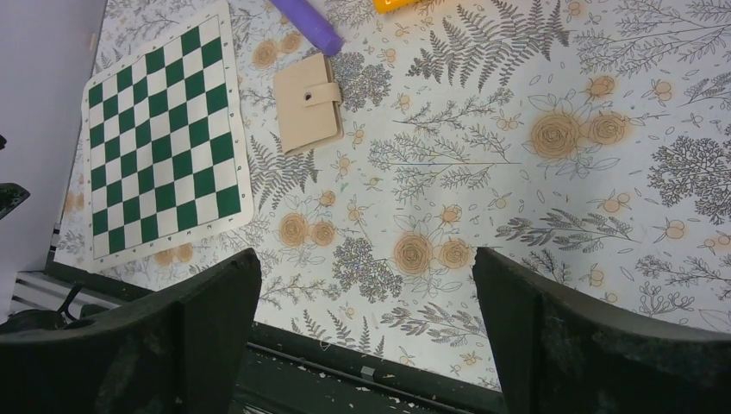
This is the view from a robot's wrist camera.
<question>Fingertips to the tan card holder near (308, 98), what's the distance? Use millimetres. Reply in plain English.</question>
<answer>323mm.</answer>
